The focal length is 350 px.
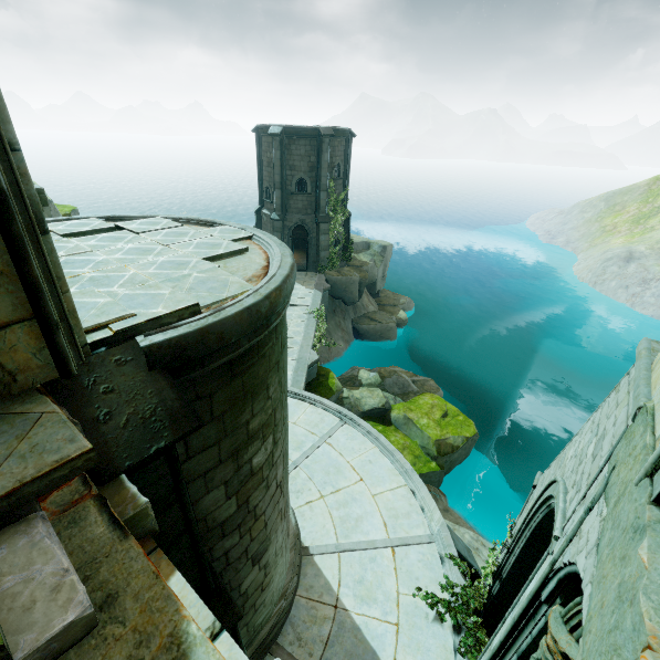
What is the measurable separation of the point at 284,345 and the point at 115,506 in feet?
11.3

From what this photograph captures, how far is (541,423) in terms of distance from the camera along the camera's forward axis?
3094cm

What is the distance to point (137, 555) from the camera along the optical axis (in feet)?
6.06

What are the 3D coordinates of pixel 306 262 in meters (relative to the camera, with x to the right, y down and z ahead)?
(-1.87, -5.31, 28.03)

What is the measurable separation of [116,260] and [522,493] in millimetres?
24790

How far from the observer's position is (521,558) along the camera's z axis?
819 cm

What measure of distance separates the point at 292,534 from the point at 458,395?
28.7 metres

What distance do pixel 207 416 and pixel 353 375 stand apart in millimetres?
18173

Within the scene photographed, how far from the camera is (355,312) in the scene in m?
29.6

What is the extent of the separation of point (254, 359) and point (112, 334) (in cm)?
170

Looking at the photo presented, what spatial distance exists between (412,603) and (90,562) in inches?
358

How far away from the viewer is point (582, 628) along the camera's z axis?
354 centimetres

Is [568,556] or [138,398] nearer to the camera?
[138,398]

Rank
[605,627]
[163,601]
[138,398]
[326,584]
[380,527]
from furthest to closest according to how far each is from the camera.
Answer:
[380,527]
[326,584]
[138,398]
[605,627]
[163,601]

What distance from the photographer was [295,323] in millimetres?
20544

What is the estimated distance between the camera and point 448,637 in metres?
7.86

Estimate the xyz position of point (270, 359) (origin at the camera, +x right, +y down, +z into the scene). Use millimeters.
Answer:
(-846, 422, 4954)

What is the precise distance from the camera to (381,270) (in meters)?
34.7

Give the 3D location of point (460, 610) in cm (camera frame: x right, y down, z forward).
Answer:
(299, 647, 807)

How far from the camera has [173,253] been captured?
17.4 ft

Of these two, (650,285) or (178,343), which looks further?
(650,285)

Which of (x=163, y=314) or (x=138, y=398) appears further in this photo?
(x=163, y=314)

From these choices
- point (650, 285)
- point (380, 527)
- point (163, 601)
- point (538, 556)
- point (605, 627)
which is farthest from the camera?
point (650, 285)
